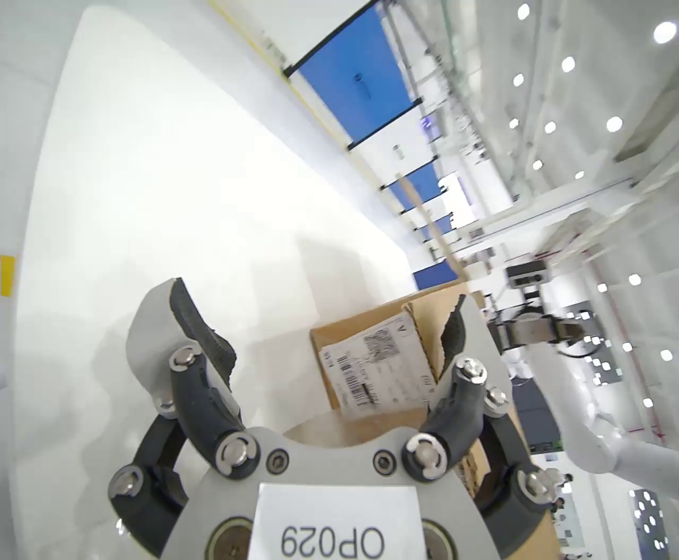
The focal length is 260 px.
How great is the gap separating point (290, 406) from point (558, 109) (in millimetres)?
7409

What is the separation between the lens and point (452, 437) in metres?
0.06

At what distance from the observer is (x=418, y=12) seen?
4543mm

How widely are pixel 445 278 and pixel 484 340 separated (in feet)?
3.97

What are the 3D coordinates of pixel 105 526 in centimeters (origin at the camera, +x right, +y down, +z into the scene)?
(-9.4, 10.0, 9.3)

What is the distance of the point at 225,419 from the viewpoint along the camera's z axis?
0.217 feet

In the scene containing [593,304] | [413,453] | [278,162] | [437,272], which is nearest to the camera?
[413,453]

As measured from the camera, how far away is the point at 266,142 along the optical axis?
13.51 inches

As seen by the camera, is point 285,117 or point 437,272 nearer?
point 437,272

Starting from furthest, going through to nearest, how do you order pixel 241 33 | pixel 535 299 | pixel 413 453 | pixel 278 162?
1. pixel 241 33
2. pixel 535 299
3. pixel 278 162
4. pixel 413 453

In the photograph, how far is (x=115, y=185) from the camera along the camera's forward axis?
0.15 metres

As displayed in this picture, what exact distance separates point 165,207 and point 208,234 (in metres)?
0.04

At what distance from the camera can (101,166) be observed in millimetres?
146

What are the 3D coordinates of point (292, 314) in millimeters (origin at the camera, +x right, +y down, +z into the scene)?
(-38, 30, 262)

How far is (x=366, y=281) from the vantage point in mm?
507

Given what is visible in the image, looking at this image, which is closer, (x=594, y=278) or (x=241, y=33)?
(x=241, y=33)

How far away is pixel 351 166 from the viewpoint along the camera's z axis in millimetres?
3484

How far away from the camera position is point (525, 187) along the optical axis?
5.66 m

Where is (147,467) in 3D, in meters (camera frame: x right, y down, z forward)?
(-0.052, 0.052, 0.068)

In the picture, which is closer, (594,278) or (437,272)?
(437,272)

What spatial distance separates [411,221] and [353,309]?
6050mm

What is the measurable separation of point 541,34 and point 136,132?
5.90 meters

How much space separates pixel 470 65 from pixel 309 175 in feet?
24.30
